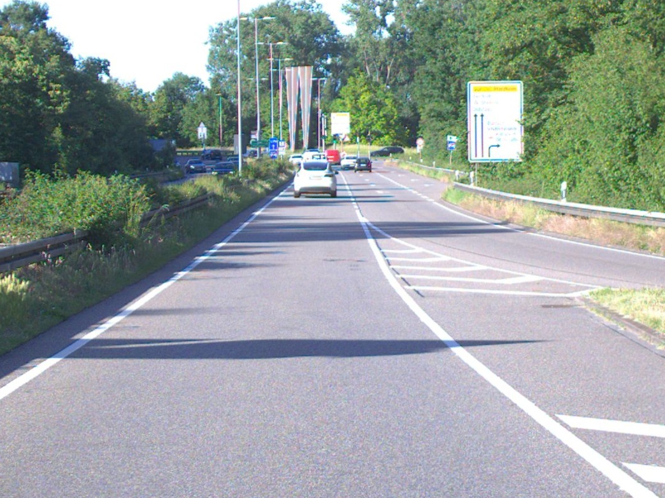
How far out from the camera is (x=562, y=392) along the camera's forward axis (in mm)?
16232

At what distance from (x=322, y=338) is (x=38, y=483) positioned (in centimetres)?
1048

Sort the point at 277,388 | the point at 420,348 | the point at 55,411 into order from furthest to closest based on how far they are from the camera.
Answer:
the point at 420,348 > the point at 277,388 > the point at 55,411

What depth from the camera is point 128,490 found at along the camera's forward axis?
11018 mm

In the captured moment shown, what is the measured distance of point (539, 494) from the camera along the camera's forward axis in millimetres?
10955

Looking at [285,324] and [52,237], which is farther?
[52,237]

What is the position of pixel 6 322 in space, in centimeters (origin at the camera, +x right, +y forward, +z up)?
(-321, 2154, -71)

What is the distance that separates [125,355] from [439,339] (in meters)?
3.77

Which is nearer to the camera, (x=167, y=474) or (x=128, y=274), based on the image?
(x=167, y=474)

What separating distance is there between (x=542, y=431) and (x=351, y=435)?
122cm

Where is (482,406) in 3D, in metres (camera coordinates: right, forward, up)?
(1.05, 15.29, -1.09)

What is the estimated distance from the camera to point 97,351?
782 inches

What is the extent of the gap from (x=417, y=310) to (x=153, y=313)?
319 centimetres

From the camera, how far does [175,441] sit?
42.8 ft

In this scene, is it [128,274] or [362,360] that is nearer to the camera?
[362,360]

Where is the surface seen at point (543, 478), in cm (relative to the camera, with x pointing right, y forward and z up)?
(111, 1143, -119)

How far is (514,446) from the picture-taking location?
12927mm

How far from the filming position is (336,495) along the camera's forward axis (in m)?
10.9

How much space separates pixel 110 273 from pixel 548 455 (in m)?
17.7

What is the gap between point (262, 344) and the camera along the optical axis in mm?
20639

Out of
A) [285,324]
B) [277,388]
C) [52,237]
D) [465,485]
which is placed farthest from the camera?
[52,237]

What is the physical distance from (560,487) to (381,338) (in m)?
10.5

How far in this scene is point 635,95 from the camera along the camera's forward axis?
2546 inches
